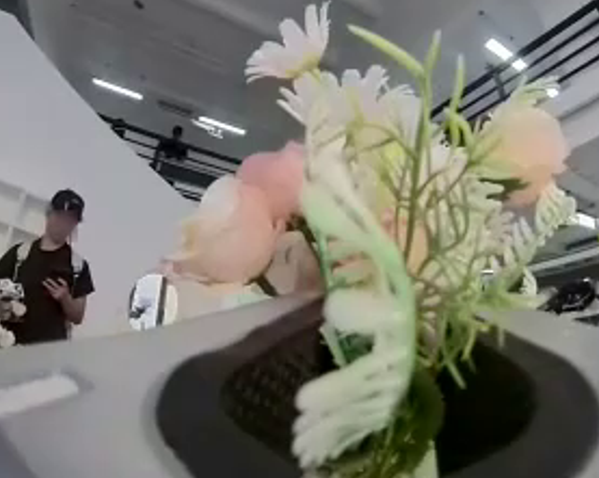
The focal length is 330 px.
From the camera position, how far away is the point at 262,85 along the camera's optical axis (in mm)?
7003

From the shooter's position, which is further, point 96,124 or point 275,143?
point 275,143

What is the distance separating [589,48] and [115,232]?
4.850 metres

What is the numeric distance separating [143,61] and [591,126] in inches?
332.86

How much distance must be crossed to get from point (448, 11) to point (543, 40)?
192.4cm

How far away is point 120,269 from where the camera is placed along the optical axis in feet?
10.580

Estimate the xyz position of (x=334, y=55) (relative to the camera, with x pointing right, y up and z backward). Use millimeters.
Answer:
(606, 3792, -6111)

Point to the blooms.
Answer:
[375, 191]

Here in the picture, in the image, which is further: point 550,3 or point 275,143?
point 275,143

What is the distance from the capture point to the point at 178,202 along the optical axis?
3648 millimetres

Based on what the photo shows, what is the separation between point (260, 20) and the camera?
5.452 meters

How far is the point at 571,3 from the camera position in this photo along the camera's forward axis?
6.575 ft

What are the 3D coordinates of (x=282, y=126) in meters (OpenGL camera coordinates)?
(-0.523, 2.860, -8.288)

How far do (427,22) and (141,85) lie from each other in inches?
276.48

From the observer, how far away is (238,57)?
249.28 inches

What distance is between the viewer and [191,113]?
829.2 cm

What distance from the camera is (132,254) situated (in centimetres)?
331.5
